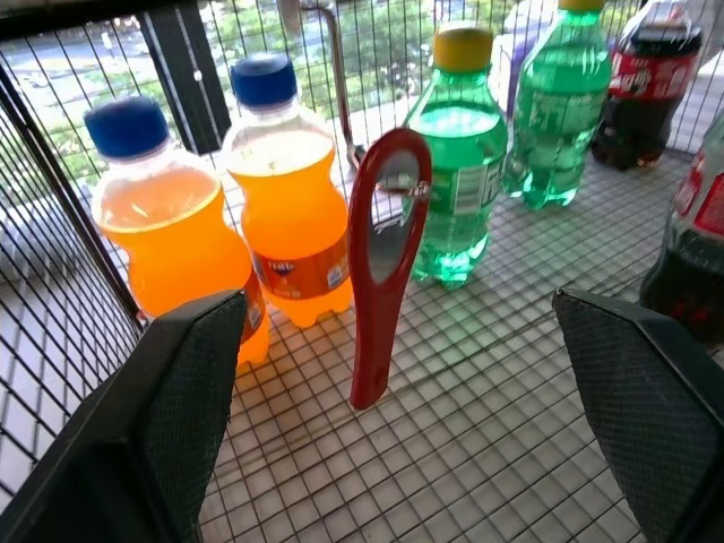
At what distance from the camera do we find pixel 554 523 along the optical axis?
0.626 ft

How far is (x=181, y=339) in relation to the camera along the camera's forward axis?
0.070 m

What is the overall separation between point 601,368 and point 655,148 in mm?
395

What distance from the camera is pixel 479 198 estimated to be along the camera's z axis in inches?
10.02

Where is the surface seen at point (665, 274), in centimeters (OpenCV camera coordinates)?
(16.8, 0.1, 24.2)

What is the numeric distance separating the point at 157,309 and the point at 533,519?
20.0 cm

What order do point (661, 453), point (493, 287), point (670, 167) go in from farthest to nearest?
point (670, 167) → point (493, 287) → point (661, 453)

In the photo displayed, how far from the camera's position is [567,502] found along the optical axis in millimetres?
197

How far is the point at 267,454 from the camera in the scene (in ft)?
0.755

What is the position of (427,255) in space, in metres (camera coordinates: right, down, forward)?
(0.043, -0.012, 0.294)

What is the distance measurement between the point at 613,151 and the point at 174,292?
1.275 ft

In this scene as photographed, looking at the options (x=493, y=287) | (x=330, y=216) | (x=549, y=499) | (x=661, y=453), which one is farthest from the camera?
(x=493, y=287)

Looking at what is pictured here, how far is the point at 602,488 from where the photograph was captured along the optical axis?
0.200 metres

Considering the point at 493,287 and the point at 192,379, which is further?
the point at 493,287

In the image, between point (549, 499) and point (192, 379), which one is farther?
point (549, 499)

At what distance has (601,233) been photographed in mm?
338

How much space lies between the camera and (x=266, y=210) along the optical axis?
0.233 metres

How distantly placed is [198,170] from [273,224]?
0.048 meters

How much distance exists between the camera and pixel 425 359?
268mm

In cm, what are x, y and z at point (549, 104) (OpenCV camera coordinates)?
(13.4, -12.1, 31.5)

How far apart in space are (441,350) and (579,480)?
99mm

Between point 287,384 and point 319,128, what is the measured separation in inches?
5.77

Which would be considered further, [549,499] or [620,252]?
[620,252]
